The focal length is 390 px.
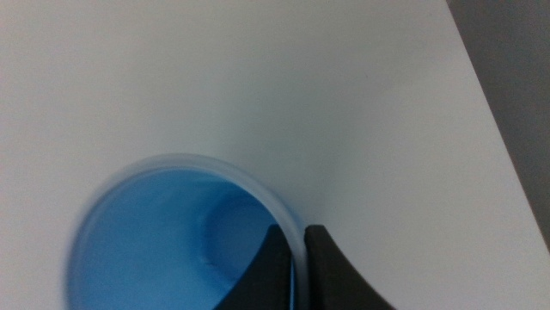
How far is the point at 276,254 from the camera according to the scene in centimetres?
9.7

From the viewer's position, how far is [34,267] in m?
0.186

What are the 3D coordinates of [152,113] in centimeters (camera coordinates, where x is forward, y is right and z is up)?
(18.2, -5.5, 2.0)

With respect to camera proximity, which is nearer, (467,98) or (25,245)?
(467,98)

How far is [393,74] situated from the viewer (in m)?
0.170

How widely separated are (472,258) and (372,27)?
107mm

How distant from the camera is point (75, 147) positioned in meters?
0.186

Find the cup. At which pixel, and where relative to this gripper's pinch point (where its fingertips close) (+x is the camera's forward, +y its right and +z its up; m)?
(164,251), offset (0.045, -0.051, -0.007)

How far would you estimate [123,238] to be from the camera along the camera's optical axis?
6.06 inches

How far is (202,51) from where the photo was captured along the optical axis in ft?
0.592

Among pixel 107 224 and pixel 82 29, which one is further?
pixel 82 29

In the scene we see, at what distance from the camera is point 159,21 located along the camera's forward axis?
18.3 centimetres

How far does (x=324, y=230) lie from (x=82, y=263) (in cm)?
10.1

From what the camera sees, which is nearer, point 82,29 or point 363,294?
point 363,294

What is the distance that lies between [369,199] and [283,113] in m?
0.054

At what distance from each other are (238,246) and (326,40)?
100 mm

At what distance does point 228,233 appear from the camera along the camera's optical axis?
0.173 m

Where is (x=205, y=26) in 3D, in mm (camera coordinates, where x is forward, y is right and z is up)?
(181, -29, 61)
